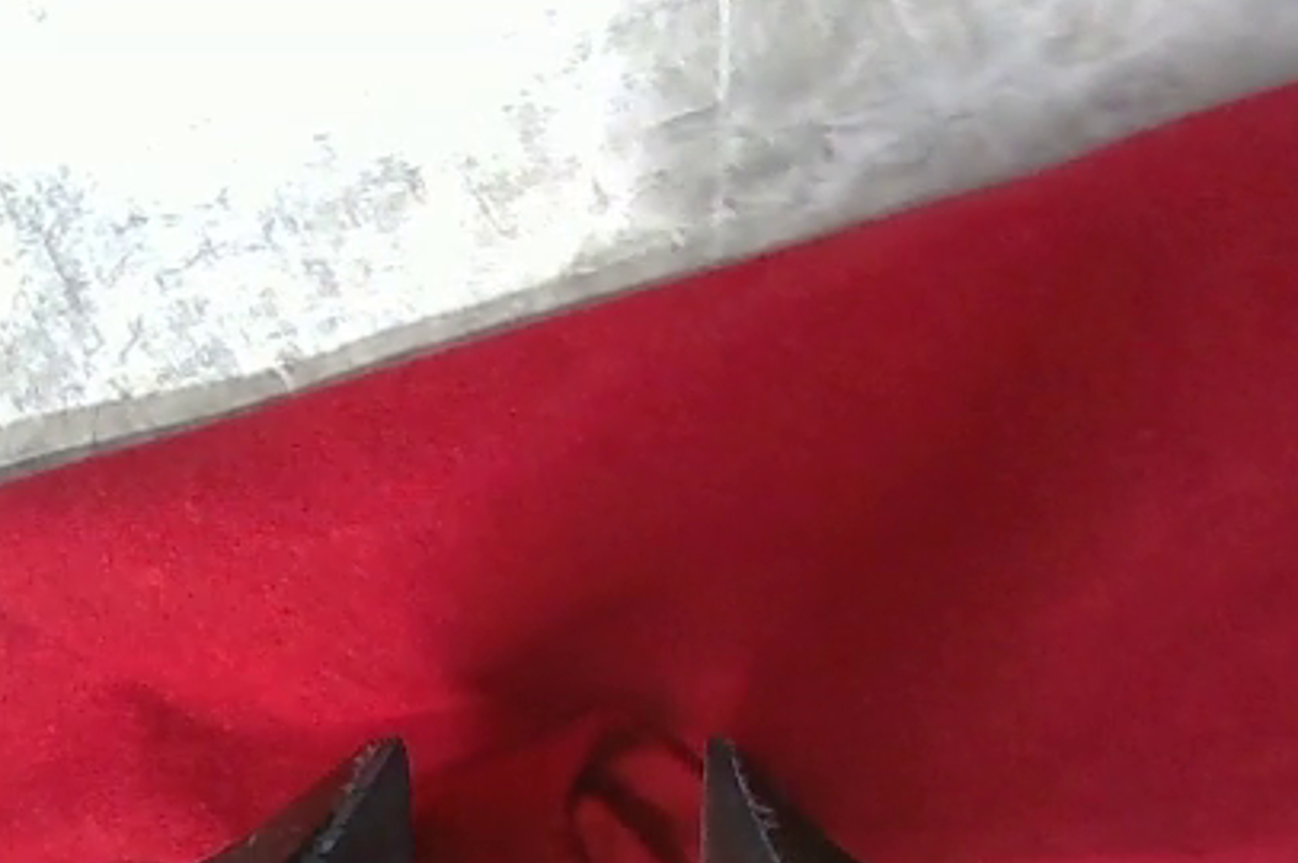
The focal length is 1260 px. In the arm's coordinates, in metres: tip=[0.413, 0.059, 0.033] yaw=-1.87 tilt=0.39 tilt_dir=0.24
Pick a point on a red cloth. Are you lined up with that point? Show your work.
Red cloth: pixel (1114, 519)
Where the gripper would land: (573, 716)
Error right in the picture: about 0.059 m
Error up in the picture: about 0.034 m
Picture right, in the arm's axes = (cos(yaw), sin(yaw)) = (cos(-1.87), sin(-1.87)) = (-0.295, -0.956)
Picture up, in the arm's axes = (-sin(yaw), cos(yaw)) = (0.956, -0.295)
Move = error right * picture right + error up * picture up = 0.059 * (-0.295, -0.956) + 0.034 * (0.956, -0.295) = (0.015, -0.066) m
Target = tip + move = (0.413, 0.059) + (0.015, -0.066) = (0.428, -0.007) m
Distance to move = sqrt(0.015^2 + (-0.066)^2) = 0.068 m
Lined up (within 0.02 m)? 0.068 >= 0.02, so no
